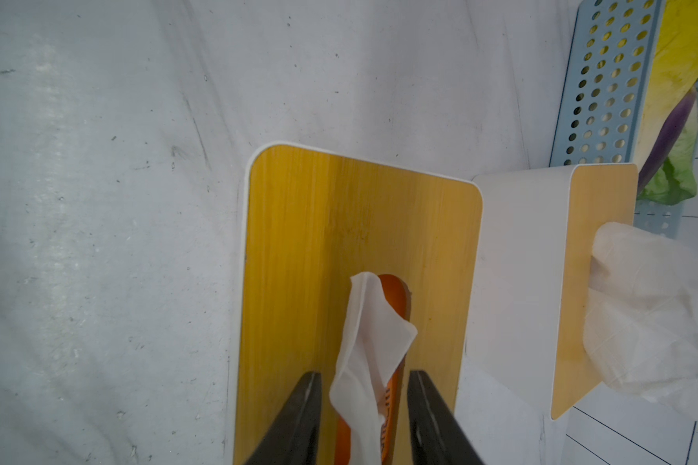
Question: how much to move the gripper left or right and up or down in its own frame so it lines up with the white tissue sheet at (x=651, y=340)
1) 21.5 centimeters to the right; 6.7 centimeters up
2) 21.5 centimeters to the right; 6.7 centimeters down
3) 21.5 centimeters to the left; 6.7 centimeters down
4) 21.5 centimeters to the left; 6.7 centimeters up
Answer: 2

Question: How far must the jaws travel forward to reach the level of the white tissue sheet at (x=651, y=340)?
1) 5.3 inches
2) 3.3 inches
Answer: 2

